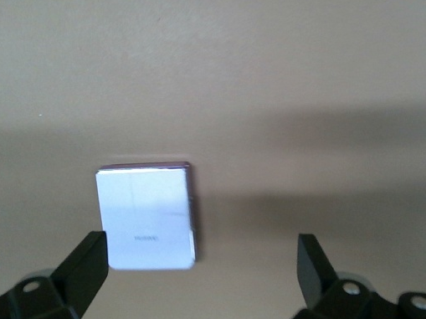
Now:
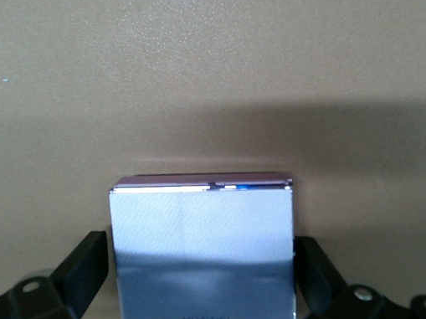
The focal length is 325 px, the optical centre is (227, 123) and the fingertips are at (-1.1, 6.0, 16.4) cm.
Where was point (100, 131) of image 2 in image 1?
[99, 134]
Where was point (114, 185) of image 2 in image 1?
[99, 169]
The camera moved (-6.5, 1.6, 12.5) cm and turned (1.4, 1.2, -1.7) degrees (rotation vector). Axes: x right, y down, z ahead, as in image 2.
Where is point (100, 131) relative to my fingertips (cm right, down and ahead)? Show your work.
Same point in image 1: (99, 134)
Lens distortion: small
With the camera's turn undone = (99, 134) rotated by (-1.4, -1.2, 1.7) degrees = (91, 138)
Shift in x = 91 - 100 = -9 px, too small to triangulate
Depth by eye ≈ 14.6 cm
Right of the camera = (x - centre x) × depth / focal length = (100 - 227) × 14.6 / 325 = -5.7 cm
Down from the camera = (y - centre y) × depth / focal length = (131 - 123) × 14.6 / 325 = 0.4 cm
From the fingertips = (right, down, depth) - fingertips = (-5.7, 0.4, 14.6) - (-1.1, 6.0, 16.4) = (-4.6, -5.6, -1.8) cm
Between the fingers? no
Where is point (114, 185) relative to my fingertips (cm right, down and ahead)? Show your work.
Same point in image 1: (99, 169)
Lens distortion: small
With the camera's turn undone = (99, 169) rotated by (-1.4, -1.2, 1.7) degrees = (89, 174)
Shift in x = 89 - 114 = -25 px
Pixels from centre = 89 - 227 = -138 px
Depth = (focal length × move right - pixels from centre × move ahead) / shift = (325 × (-6.5) - (-138) × 12.5) / (-25) = (-2112.5 - (-1725)) / (-25) = -387.5 / (-25) = 15.5 cm
Right of the camera = (x - centre x) × depth / focal length = (114 - 227) × 15.5 / 325 = -5.4 cm
Down from the camera = (y - centre y) × depth / focal length = (185 - 123) × 15.5 / 325 = 3.0 cm
From the fingertips = (right, down, depth) - fingertips = (-5.4, 3.0, 15.5) - (-1.1, 6.0, 16.4) = (-4.3, -3.0, -0.9) cm
Between the fingers? no
